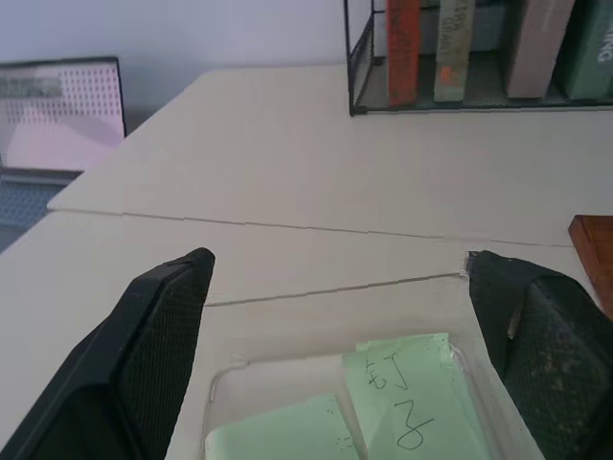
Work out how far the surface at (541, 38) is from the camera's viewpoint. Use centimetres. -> 36.3 cm, roughly.
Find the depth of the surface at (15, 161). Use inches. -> 31.0 in.
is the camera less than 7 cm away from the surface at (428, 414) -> No
